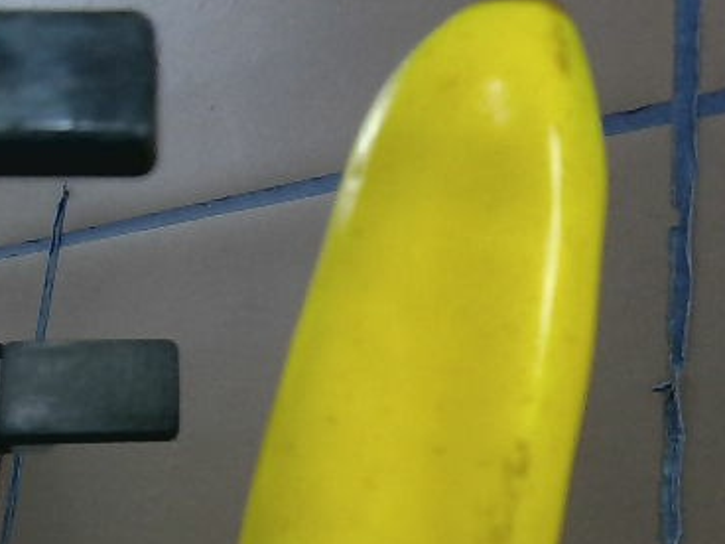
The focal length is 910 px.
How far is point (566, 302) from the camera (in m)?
0.12
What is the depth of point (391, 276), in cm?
12.8
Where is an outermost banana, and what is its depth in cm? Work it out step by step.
Position in the image: (404, 517)
Edges: (276, 402), (572, 457)
Size in the image = √((572 − 276)² + (457 − 402)²) = 301 px
True size ≈ 4.2 cm
Distance from the camera = focal length × true size ÷ size in the image = 910 × 4.2 ÷ 301 = 12.7 cm
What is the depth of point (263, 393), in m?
0.47
